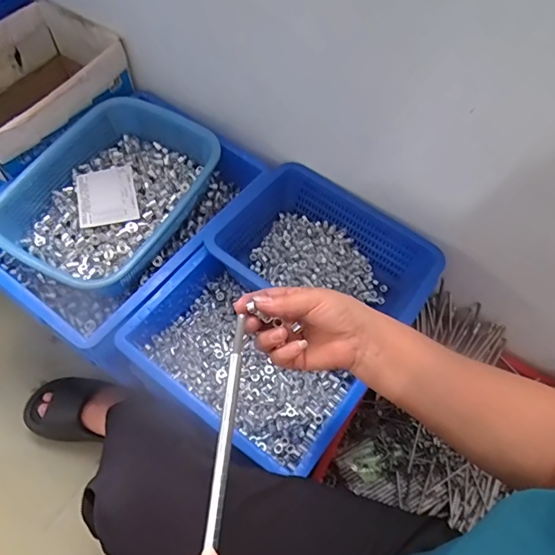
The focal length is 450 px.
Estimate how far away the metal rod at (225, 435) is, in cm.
38.1
